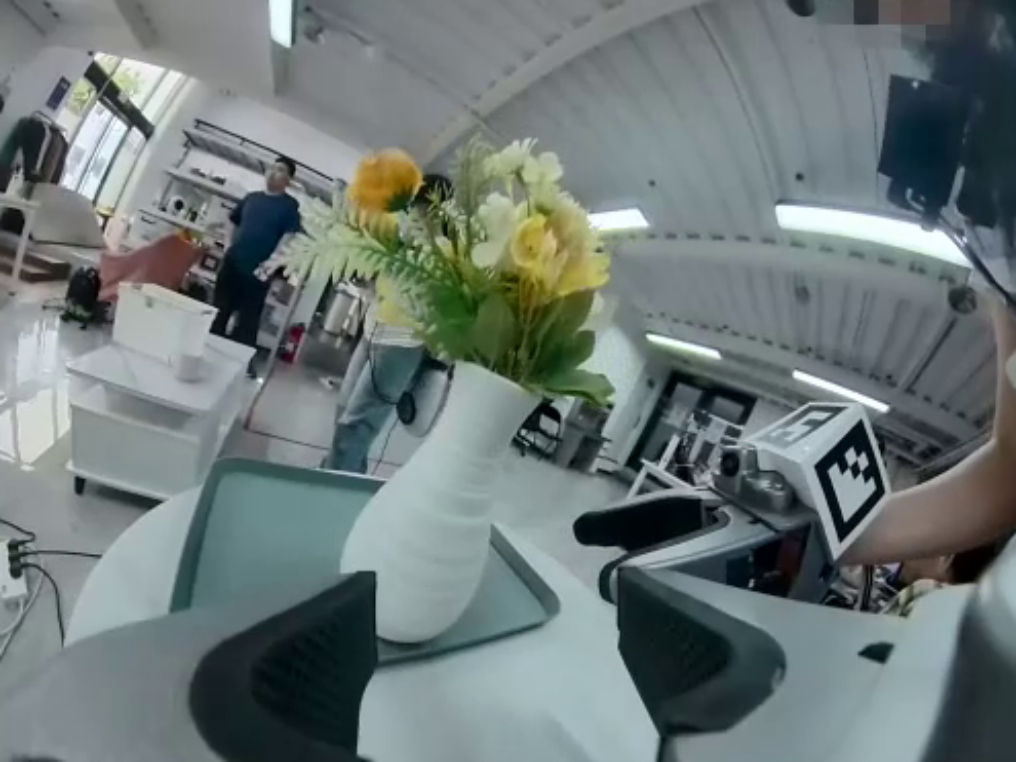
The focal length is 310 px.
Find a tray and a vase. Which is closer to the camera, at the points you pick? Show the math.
Tray: pixel (253, 518), depth ≈ 23.1 cm
Vase: pixel (438, 518), depth ≈ 17.9 cm
Compare the depths: 17.9 < 23.1
Closer: vase
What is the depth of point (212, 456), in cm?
94.6
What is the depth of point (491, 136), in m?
2.122
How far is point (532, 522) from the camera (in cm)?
232.5
